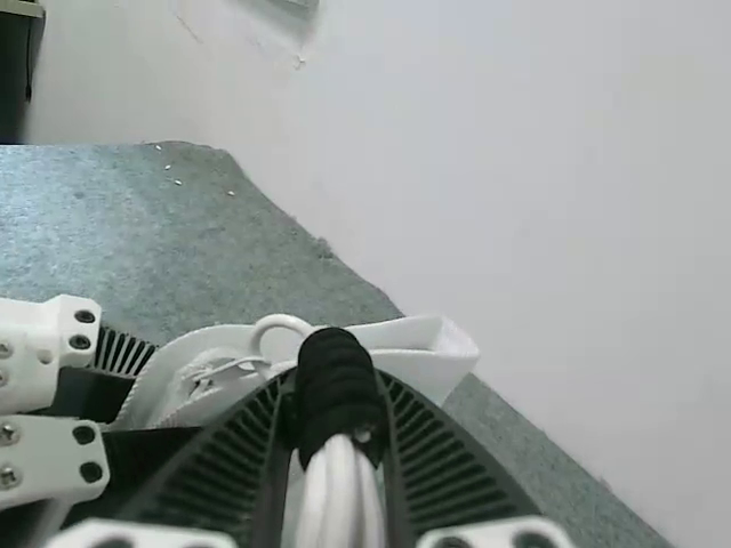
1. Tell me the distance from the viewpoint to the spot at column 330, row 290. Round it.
I'd estimate 0.59 m.
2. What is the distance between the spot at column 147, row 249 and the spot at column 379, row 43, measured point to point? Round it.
Straight line: 0.33 m.
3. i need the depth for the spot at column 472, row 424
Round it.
That's 0.49 m.
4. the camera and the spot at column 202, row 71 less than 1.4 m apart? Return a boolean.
true
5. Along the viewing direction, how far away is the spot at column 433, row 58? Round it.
The camera is 0.53 m from the spot at column 433, row 58.
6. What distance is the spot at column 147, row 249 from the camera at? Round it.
0.53 m or so.
